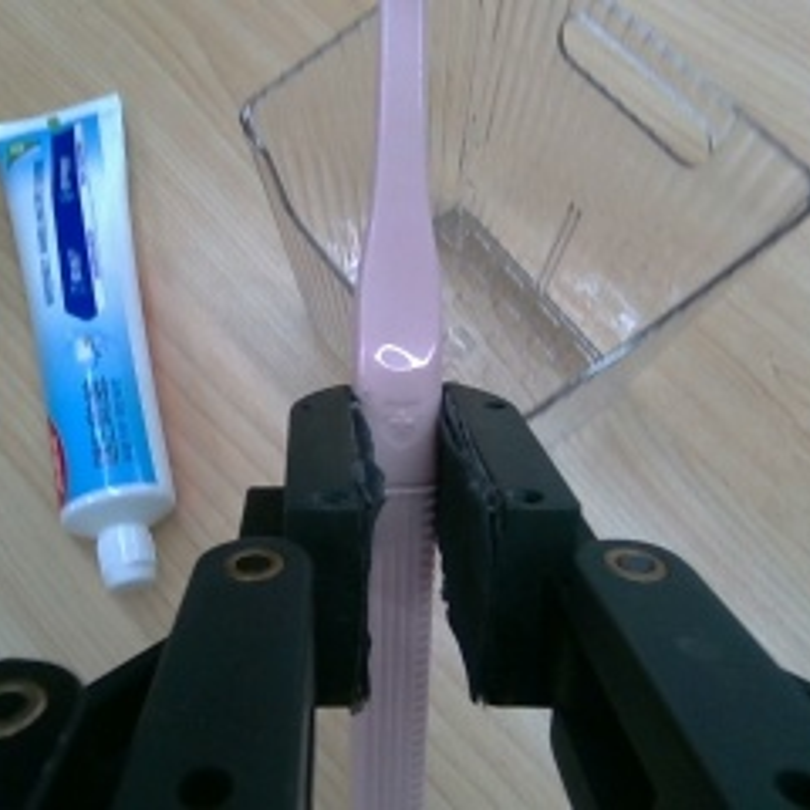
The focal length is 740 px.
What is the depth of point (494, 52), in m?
0.218
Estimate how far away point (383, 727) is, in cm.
11.2
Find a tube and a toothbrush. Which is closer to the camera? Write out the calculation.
Tube: at (59, 150), depth ≈ 30.5 cm
Toothbrush: at (399, 285), depth ≈ 9.5 cm
Depths: 9.5 < 30.5
Closer: toothbrush
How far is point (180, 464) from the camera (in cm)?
26.9
